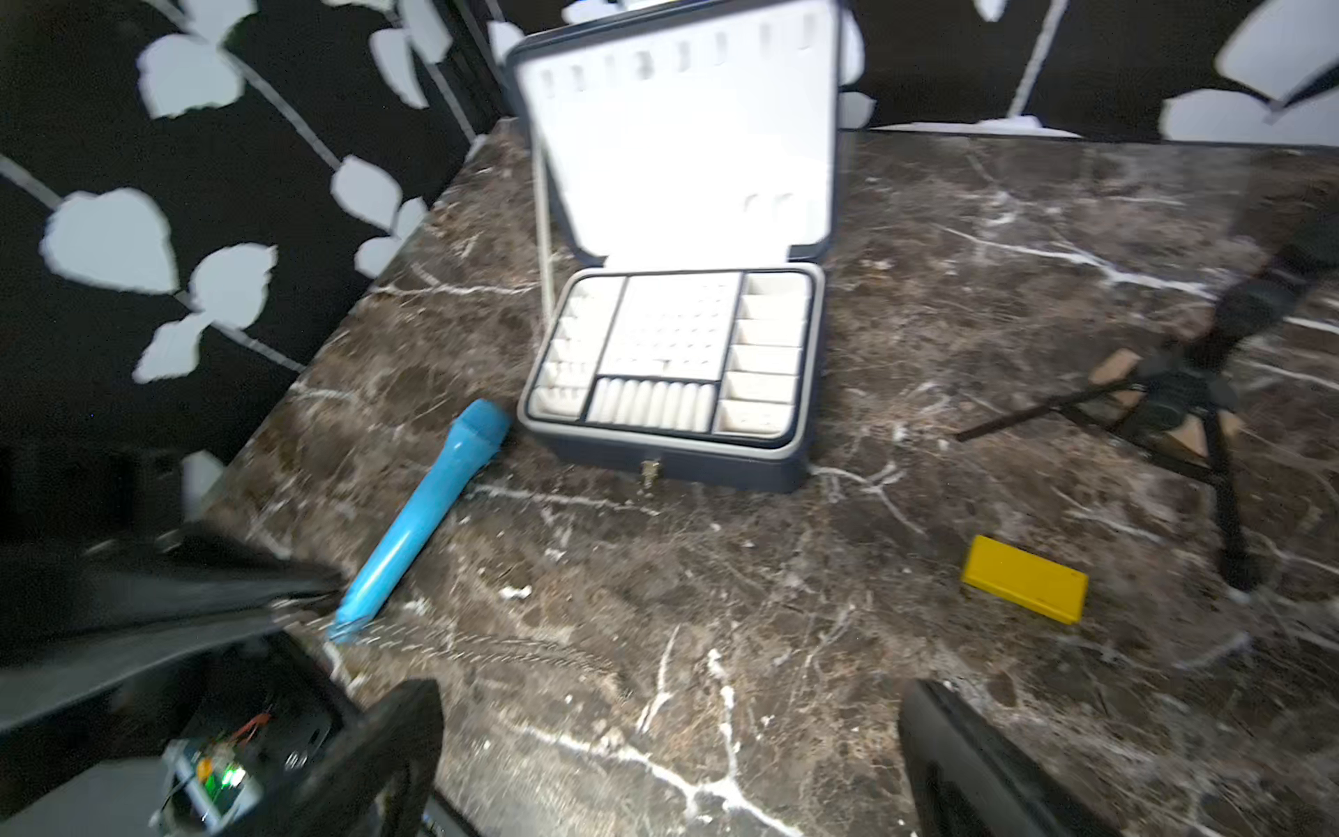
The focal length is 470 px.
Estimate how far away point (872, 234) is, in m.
0.457
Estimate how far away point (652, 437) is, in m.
0.349
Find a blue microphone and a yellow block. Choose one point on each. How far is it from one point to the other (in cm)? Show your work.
Blue microphone: at (427, 514), depth ~ 43.5 cm
Yellow block: at (1025, 577), depth ~ 29.5 cm
Offset in the image plane ~ 44.8 cm
Depth offset = 43.5 - 29.5 = 14.0 cm
Straight-line distance = sqrt(offset in the image plane**2 + depth offset**2) = sqrt(44.8**2 + 14.0**2) = 46.9 cm
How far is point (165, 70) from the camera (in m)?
0.485
